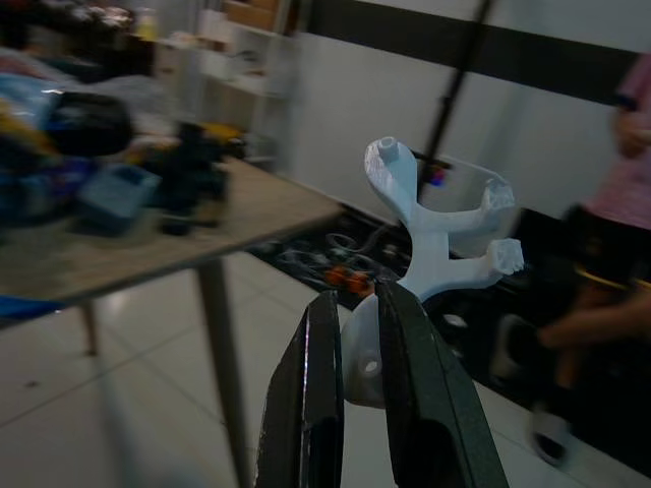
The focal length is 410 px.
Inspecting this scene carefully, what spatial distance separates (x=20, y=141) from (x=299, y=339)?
13.90 inches

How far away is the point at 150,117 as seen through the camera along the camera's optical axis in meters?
0.475

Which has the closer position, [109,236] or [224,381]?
[109,236]

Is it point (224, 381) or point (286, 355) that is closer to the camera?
point (286, 355)

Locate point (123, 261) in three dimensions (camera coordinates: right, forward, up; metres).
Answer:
(-0.173, 0.355, -0.021)

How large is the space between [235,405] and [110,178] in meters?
0.448

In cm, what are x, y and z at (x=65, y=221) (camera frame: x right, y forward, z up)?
(-24.5, 39.2, 1.5)

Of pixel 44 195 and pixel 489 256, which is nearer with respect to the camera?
pixel 489 256

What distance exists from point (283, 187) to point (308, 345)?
0.558 m

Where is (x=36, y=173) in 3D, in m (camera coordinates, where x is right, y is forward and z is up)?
(-0.239, 0.343, 0.052)

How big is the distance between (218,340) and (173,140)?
0.321 m

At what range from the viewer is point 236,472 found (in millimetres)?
762

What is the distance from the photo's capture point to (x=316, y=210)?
57.1 centimetres

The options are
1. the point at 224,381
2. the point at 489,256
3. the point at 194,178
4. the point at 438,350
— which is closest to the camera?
the point at 438,350

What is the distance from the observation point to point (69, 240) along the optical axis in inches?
14.43

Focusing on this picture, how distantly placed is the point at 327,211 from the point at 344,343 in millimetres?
477

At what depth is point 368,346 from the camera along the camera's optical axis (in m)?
0.100

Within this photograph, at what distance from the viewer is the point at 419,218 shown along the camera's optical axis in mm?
125

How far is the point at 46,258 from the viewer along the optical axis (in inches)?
13.20

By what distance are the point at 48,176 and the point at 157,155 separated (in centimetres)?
13.1

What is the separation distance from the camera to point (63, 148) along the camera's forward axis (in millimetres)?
394

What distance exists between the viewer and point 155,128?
476 millimetres

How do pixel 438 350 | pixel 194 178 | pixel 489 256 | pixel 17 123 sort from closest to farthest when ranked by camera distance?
pixel 438 350
pixel 489 256
pixel 17 123
pixel 194 178
